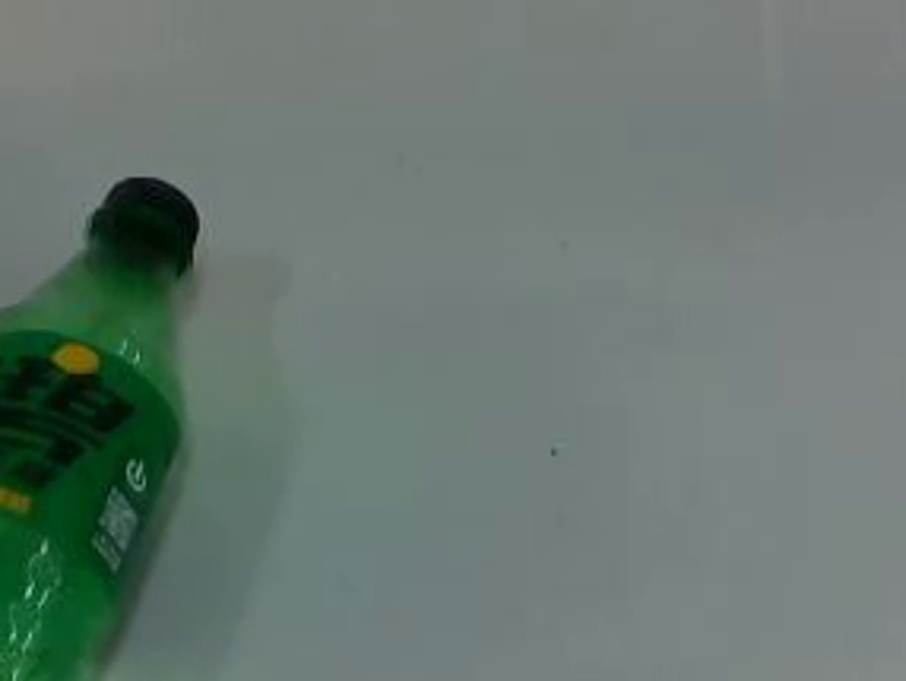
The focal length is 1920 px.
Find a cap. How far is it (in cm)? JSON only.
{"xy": [150, 220], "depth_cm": 54.4}
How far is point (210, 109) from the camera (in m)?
0.640
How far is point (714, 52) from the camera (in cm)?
64.7
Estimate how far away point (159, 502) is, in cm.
52.5
